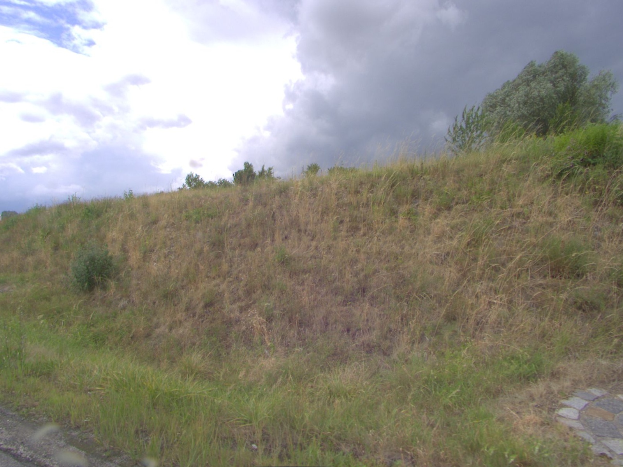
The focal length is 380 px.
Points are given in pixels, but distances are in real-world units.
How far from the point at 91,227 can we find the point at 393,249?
39.0 feet

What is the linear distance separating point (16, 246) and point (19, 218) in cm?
759

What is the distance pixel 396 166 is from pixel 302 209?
8.97 ft

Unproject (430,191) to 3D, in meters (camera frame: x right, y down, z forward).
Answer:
(2.62, -0.89, 8.62)

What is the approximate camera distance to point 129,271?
32.0ft

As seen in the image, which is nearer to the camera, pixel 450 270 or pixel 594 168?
pixel 450 270

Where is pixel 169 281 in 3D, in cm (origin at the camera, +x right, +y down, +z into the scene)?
(-326, 106, 860)

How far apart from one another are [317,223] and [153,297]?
156 inches

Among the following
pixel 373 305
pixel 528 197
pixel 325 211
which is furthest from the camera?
pixel 325 211

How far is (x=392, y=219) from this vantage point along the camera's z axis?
7.91 metres

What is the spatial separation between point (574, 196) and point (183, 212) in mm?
9900

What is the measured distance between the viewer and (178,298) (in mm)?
7919

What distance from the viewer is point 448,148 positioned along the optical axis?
9.54 metres

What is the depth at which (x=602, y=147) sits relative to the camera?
303 inches

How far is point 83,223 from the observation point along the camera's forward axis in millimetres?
14453

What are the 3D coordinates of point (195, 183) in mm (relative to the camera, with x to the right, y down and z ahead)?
(-21579, -8954, 69810)

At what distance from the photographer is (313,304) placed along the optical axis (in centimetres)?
653

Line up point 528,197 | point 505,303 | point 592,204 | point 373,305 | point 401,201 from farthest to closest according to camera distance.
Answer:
point 401,201, point 528,197, point 592,204, point 373,305, point 505,303

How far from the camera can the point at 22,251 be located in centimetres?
1385

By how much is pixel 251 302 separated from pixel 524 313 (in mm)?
4437

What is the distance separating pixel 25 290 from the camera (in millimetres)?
9411

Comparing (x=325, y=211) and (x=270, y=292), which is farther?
(x=325, y=211)

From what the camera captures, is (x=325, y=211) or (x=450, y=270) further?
(x=325, y=211)
